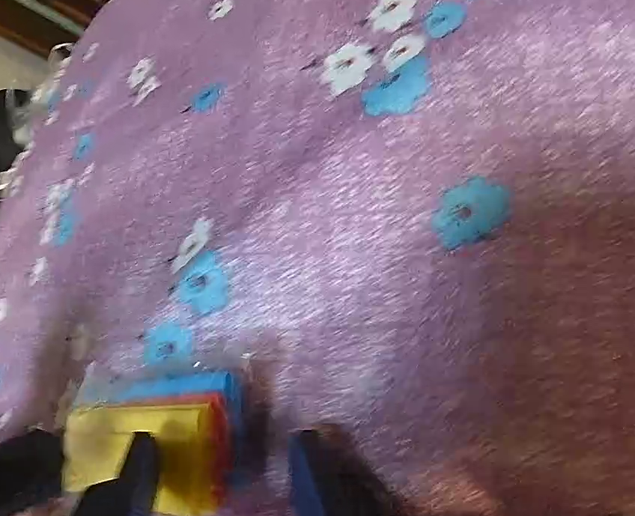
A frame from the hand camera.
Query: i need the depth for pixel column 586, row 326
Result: 9.7 cm.
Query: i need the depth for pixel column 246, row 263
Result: 17.1 cm.
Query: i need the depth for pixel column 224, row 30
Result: 25.2 cm.
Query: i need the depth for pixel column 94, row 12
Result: 102.7 cm.
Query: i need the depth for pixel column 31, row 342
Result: 26.0 cm.
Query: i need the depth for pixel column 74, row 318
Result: 23.6 cm.
